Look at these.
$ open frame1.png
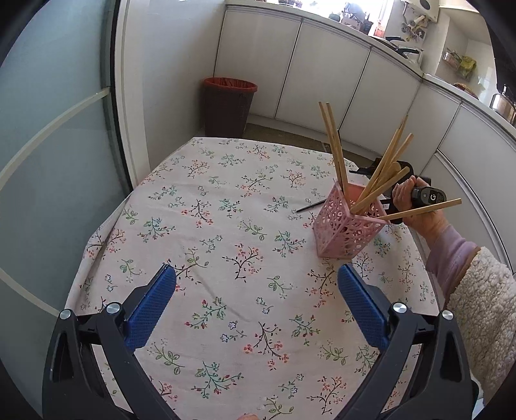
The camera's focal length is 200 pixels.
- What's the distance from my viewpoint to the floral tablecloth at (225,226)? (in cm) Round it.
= 30
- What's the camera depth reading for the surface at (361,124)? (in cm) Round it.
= 104
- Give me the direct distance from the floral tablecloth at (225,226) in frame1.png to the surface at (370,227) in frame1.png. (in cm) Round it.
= 21
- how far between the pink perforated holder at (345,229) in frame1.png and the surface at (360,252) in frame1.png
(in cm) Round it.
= 11
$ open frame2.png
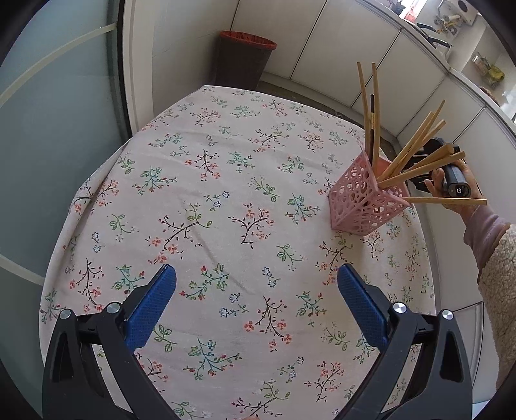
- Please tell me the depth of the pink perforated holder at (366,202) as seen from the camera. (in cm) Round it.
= 21
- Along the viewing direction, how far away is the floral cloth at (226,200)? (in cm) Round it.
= 24
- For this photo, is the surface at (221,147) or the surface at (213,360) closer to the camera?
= surface at (213,360)
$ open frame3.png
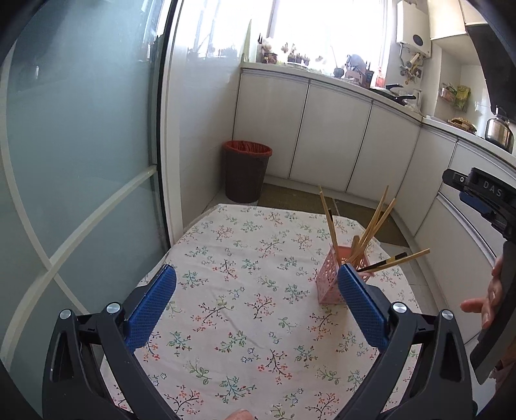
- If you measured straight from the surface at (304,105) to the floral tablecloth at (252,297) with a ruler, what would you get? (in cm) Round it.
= 106
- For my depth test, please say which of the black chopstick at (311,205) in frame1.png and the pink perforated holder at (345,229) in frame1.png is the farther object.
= black chopstick
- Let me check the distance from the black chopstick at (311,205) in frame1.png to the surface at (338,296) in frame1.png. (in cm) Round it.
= 18
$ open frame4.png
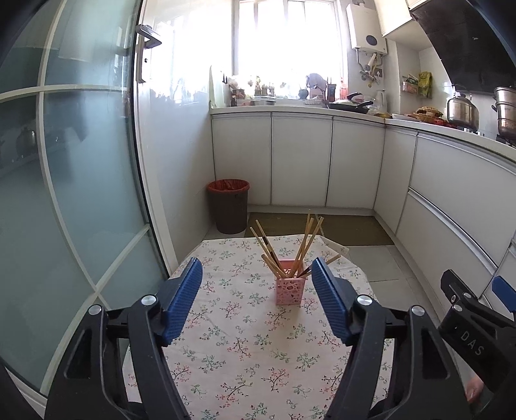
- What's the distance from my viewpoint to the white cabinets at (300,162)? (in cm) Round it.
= 128
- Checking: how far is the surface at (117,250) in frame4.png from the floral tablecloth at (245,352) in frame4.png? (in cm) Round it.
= 36
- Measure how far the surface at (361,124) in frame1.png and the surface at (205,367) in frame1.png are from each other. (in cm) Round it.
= 133
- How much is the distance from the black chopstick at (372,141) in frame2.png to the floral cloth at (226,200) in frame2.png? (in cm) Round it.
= 20
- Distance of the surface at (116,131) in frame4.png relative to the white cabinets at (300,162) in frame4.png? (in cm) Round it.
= 113
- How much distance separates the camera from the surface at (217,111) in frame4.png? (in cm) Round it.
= 117
